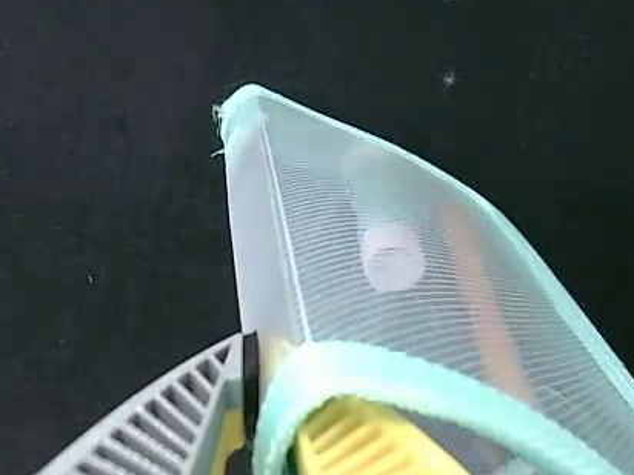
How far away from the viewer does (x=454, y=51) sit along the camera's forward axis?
335 mm

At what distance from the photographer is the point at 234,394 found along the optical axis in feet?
0.393

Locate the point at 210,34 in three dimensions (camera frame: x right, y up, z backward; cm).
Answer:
(-5.0, 9.5, -32.5)

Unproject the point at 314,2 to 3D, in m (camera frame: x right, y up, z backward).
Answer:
(-0.001, 0.112, -0.334)

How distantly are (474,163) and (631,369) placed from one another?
111 millimetres

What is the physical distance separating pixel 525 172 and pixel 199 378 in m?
0.241

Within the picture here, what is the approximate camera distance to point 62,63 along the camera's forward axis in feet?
1.035

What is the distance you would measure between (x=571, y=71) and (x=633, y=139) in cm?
4.2

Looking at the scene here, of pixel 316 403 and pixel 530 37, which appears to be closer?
pixel 316 403

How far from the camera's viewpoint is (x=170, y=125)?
1.027 ft

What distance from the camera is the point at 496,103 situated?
12.98 inches

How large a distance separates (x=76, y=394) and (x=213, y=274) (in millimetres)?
74

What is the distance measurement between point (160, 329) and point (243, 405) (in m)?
0.178

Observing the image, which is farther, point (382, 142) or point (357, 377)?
point (382, 142)

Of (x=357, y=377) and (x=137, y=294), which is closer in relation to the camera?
(x=357, y=377)

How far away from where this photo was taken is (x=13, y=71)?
0.312 m

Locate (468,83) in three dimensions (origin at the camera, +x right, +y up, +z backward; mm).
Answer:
(71, 72, -331)

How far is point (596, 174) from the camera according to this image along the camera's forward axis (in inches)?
12.81

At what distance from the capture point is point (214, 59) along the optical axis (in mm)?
323

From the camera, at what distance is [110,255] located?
0.972ft
